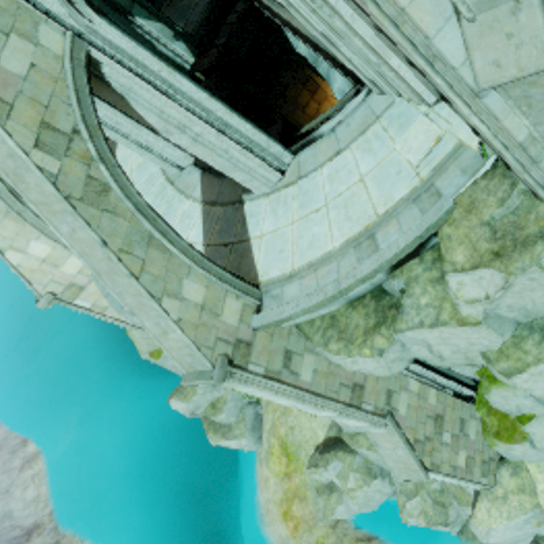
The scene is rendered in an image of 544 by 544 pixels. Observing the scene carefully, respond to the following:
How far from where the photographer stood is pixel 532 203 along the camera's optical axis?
9141 millimetres

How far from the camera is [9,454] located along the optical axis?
4873 cm

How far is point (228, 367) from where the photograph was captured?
11.9 m

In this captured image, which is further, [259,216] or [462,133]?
[259,216]

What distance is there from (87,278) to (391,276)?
29.5 feet

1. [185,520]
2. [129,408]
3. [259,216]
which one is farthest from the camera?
[129,408]

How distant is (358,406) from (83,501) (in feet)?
108

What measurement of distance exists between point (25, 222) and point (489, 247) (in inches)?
426

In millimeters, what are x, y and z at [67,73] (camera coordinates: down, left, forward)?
(-2938, 2849, 10703)

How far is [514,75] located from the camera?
18.5 feet

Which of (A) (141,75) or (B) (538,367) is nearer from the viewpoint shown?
(B) (538,367)

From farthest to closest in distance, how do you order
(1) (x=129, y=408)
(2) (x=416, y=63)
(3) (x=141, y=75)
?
1. (1) (x=129, y=408)
2. (3) (x=141, y=75)
3. (2) (x=416, y=63)

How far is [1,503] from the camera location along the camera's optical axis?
4534cm

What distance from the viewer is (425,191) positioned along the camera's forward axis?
1068 centimetres

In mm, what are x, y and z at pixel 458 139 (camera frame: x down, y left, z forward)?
(-2204, -3105, 10549)

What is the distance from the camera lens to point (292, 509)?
29522 millimetres

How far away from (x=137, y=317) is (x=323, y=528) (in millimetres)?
19474

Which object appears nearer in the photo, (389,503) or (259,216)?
(259,216)

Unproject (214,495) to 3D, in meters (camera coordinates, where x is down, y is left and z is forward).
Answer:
(12.58, 2.82, 39.36)

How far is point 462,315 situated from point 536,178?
9.64ft

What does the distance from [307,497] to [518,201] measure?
22684mm

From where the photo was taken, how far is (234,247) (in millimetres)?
13907

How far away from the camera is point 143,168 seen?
18047 millimetres
